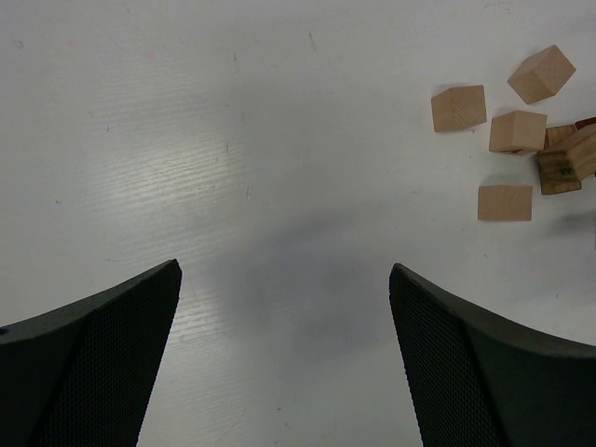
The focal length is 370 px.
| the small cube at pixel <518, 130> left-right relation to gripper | Right |
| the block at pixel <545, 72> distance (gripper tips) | 12 inches |
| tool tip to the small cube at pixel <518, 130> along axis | 7 inches |
